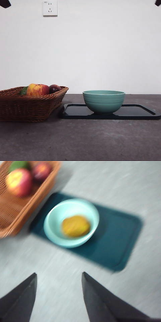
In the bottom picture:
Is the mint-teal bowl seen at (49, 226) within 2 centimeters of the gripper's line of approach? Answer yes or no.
No

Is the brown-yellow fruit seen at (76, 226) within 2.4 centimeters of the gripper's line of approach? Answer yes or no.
No

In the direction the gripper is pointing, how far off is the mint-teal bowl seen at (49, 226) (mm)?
249

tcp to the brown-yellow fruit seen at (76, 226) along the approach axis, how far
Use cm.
23.2

